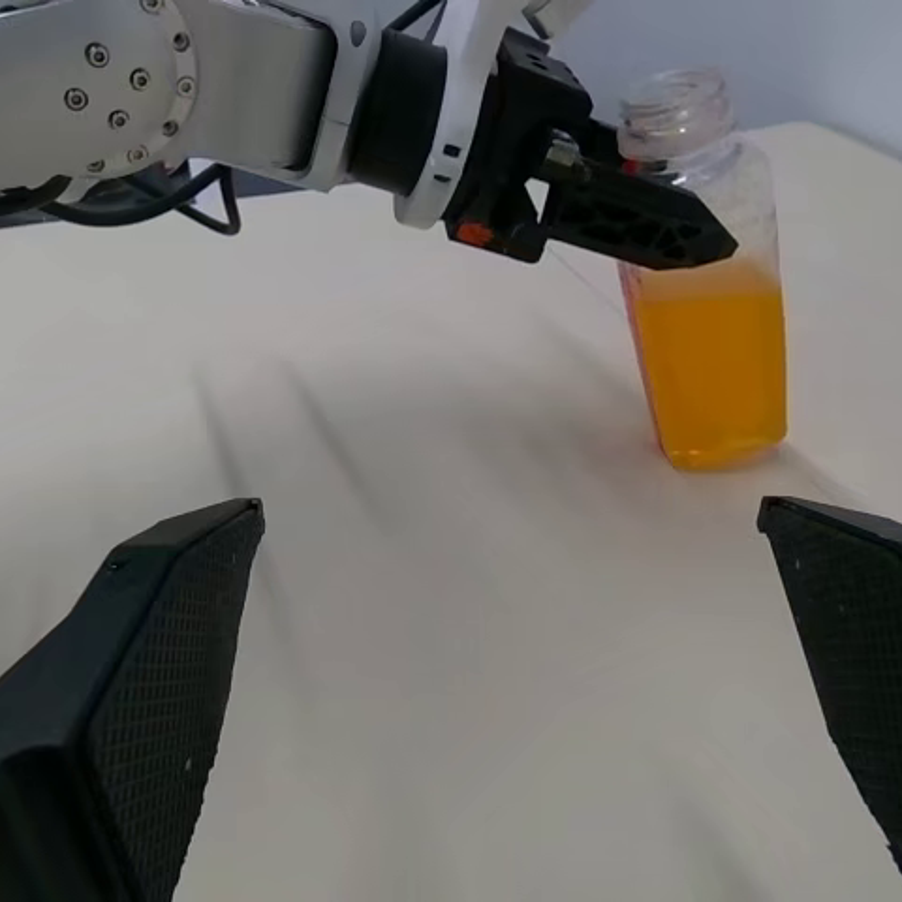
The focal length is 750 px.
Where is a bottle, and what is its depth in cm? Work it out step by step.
Pixel: (707, 324)
Opposite edges: (620, 276), (778, 263)
Apparent span = sqrt((778 - 620)^2 + (276 - 263)^2) = 159 px
Actual span ≈ 5.7 cm
Depth = focal length * actual span / apparent span = 750 * 5.7 / 159 = 26.9 cm
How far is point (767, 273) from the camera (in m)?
0.28
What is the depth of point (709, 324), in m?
0.28
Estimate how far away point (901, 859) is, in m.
0.07
